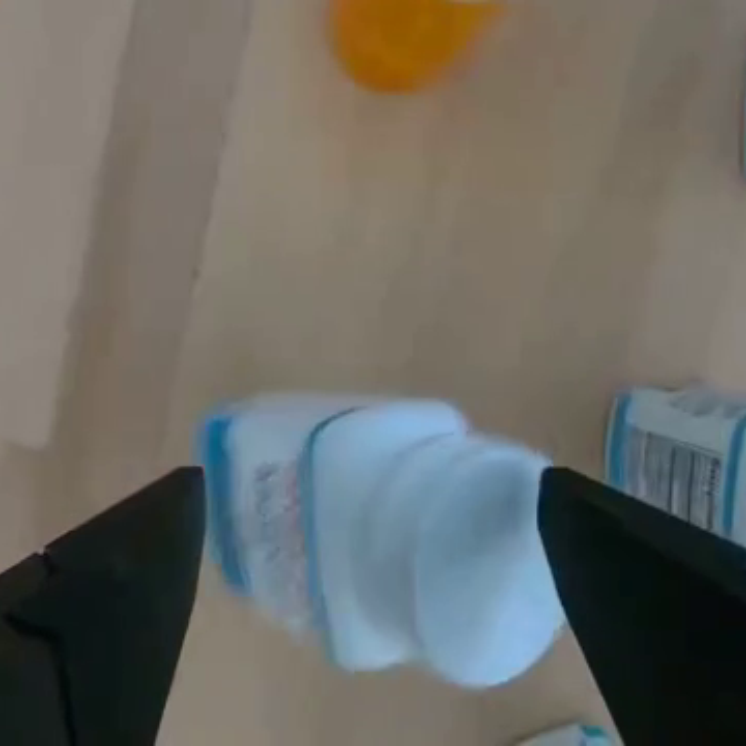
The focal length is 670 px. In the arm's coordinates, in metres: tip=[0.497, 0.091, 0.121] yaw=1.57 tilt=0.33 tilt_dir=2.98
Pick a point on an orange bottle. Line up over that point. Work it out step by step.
Orange bottle: at (400, 38)
Going straight down, the gripper lands at: (379, 484)
Offset right in the picture ≈ 0.014 m
Offset up in the picture ≈ 0.104 m
Picture right, in the arm's axes = (cos(yaw), sin(yaw)) = (cos(1.57), sin(1.57)) = (0.001, 1.000)
Picture up, in the arm's axes = (-sin(yaw), cos(yaw)) = (-1.000, 0.001)
Move = offset right × picture right + offset up × picture up = 0.014 × (0.001, 1.000) + 0.104 × (-1.000, 0.001) = (-0.104, 0.014) m
Target = tip + move = (0.497, 0.091) + (-0.104, 0.014) = (0.393, 0.105) m
Distance to move = √((-0.104)² + 0.014²) = 0.105 m
Lined up before moving (within 0.02 m)? 0.105 ≥ 0.02, so no
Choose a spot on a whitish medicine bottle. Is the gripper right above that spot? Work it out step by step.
Whitish medicine bottle: at (374, 521)
Going straight down, the gripper lands at: (379, 484)
Offset right in the picture ≈ -0.001 m
Offset up in the picture ≈ -0.007 m
Picture right, in the arm's axes = (cos(yaw), sin(yaw)) = (cos(1.57), sin(1.57)) = (0.001, 1.000)
Picture up, in the arm's axes = (-sin(yaw), cos(yaw)) = (-1.000, 0.001)
Move = offset right × picture right + offset up × picture up = -0.001 × (0.001, 1.000) + (-0.007) × (-1.000, 0.001) = (0.007, -0.001) m
Target = tip + move = (0.497, 0.091) + (0.007, -0.001) = (0.504, 0.090) m
Distance to move = √(0.007² + (-0.001)²) = 0.007 m
Lined up (within 0.02 m)? 0.007 < 0.02, so yes
